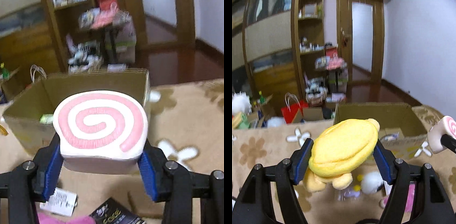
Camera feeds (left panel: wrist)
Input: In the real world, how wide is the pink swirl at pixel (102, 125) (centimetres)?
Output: Approximately 6.3 centimetres.
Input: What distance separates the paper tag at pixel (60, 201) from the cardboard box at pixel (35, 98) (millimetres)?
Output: Approximately 230 millimetres.
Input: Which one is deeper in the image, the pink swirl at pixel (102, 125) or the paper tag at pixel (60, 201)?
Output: The paper tag.
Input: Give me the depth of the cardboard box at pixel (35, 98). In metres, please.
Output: Approximately 0.356 metres.
